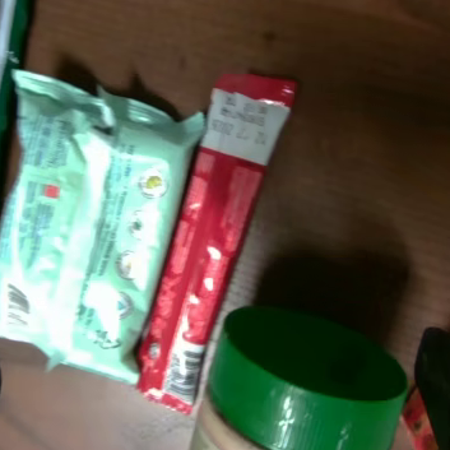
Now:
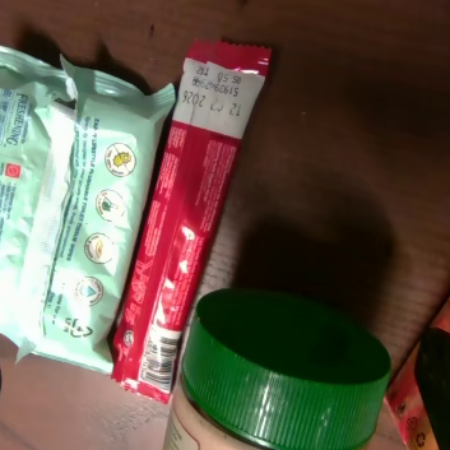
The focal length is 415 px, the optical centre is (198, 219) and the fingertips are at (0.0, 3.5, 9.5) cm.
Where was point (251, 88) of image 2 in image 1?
[276, 118]
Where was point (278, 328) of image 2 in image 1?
[300, 345]
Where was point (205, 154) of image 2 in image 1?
[232, 179]
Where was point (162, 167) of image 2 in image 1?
[191, 190]
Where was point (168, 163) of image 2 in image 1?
[197, 187]
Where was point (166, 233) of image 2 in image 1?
[193, 252]
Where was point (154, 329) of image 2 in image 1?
[179, 343]
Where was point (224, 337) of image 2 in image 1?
[250, 353]
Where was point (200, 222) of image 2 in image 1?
[226, 242]
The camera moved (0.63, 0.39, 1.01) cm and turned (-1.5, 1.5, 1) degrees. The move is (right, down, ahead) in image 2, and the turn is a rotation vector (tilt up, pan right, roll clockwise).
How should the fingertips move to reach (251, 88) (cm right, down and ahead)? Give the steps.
In image 1: (276, 118)
Lens distortion: small
With the camera's turn undone = (276, 118) rotated by (1.5, -1.5, -1) degrees = (263, 106)
Disparity in y = 106 − 88 = 18 px
Pixels from centre = 106 − 219 = -113 px
Depth = (focal length × move down − pixels from centre × move ahead) / disparity = (415 × 0.39 − (-113) × 1.01) / 18 = (161.85 − (-114.13)) / 18 = 275.98 / 18 = 15.3 cm
Right of the camera = (x − centre x) × depth / focal length = (251 − 198) × 15.3 / 415 = 2.0 cm
Down from the camera = (y − centre y) × depth / focal length = (88 − 219) × 15.3 / 415 = -4.8 cm
Offset = (right, down, depth) − fingertips = (2.0, -4.8, 15.3) − (0.0, 3.5, 9.5) = (2.0, -8.3, 5.8) cm
Between the fingers? no
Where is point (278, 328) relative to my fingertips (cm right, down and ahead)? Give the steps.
In image 1: (300, 345)
Lens distortion: small
With the camera's turn undone = (300, 345) rotated by (1.5, -1.5, -1) degrees = (290, 331)
Disparity in x = 290 − 278 = 12 px
Pixels from centre = 290 − 198 = 92 px
Depth = (focal length × move right − pixels from centre × move ahead) / disparity = (415 × 0.63 − 92 × 1.01) / 12 = (261.45 − 92.92) / 12 = 168.53 / 12 = 14.0 cm
Right of the camera = (x − centre x) × depth / focal length = (278 − 198) × 14.0 / 415 = 2.7 cm
Down from the camera = (y − centre y) × depth / focal length = (328 − 219) × 14.0 / 415 = 3.7 cm
Offset = (right, down, depth) − fingertips = (2.7, 3.7, 14.0) − (0.0, 3.5, 9.5) = (2.7, 0.2, 4.5) cm
Between the fingers? no
